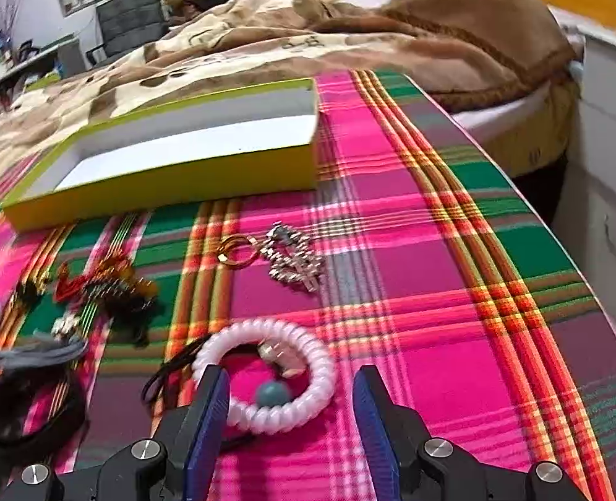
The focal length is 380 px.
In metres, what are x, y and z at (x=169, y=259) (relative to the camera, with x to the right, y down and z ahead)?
(-0.081, 0.004, 0.213)

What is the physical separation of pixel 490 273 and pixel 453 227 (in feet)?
0.126

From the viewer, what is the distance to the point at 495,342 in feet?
0.475

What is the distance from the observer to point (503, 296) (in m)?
0.162

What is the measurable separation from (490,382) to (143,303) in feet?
0.539

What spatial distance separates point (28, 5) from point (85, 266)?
293.3 centimetres

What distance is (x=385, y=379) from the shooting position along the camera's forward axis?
0.460 feet

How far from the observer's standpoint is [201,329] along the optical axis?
171mm

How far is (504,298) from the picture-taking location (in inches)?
6.34

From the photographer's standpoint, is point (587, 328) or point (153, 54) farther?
point (153, 54)

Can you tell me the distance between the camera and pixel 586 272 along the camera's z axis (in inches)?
29.29

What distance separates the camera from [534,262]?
17.4 cm

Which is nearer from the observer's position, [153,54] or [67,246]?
[67,246]

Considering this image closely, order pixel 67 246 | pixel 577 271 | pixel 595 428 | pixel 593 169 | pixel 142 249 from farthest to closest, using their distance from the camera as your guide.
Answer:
pixel 593 169
pixel 67 246
pixel 142 249
pixel 577 271
pixel 595 428

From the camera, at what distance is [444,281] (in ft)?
0.572

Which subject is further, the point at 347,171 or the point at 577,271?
the point at 347,171

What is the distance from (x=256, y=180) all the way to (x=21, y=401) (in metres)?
0.194

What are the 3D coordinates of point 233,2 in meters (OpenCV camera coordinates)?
(-0.284, -1.015, 1.288)

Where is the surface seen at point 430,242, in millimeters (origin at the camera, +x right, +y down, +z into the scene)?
(65, -5, 196)

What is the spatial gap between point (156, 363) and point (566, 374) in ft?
0.592

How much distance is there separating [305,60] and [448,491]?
81.0cm

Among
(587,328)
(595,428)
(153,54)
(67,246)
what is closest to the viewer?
(595,428)

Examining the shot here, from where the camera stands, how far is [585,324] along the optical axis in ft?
0.463
